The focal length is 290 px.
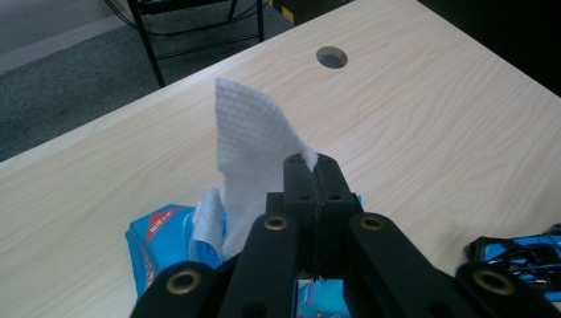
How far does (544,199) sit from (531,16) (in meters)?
0.386

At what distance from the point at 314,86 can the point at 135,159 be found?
25.1 centimetres

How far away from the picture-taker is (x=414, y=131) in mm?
389

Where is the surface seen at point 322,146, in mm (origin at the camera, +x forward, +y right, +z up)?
(363, 52, 16)

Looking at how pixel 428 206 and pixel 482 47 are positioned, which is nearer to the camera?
pixel 428 206

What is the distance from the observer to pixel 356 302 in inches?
2.80

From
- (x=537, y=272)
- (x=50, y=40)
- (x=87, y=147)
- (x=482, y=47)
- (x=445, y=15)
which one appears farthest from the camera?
(x=50, y=40)

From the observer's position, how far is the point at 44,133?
3.425 feet

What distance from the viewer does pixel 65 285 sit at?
0.861 ft

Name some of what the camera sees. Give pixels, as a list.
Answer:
- white wipe (252, 142)

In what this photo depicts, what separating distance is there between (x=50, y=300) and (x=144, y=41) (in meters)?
0.921

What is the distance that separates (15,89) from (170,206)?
52.16 inches

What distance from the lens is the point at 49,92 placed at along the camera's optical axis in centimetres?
113.1

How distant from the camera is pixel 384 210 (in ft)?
1.082

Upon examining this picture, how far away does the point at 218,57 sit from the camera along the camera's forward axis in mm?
1299

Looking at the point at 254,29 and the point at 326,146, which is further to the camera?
the point at 254,29

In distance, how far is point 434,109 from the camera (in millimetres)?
412

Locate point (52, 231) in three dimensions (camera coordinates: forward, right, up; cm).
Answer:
(28.3, -22.7, -7.1)
